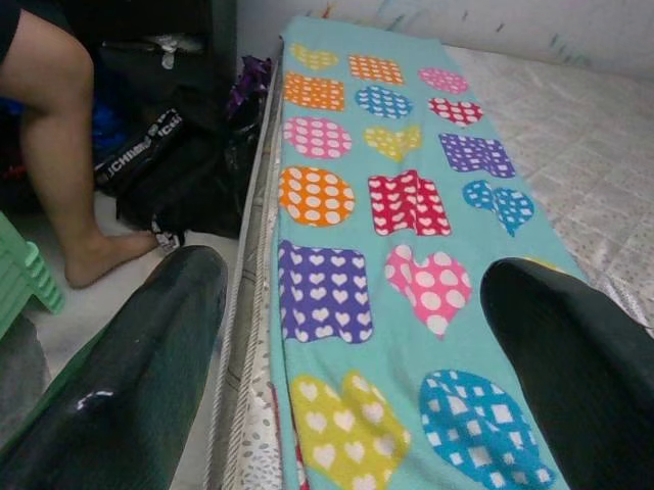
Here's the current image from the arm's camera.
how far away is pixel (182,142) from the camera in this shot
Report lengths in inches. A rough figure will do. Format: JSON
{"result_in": 41}
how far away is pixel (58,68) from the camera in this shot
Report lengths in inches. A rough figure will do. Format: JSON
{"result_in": 27}
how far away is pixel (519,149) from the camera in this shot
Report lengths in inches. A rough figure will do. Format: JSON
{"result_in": 34}
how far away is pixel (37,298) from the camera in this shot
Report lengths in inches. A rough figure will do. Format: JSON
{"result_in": 35}
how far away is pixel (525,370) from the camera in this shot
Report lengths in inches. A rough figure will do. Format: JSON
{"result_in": 3}
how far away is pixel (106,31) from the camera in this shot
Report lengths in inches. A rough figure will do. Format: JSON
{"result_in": 36}
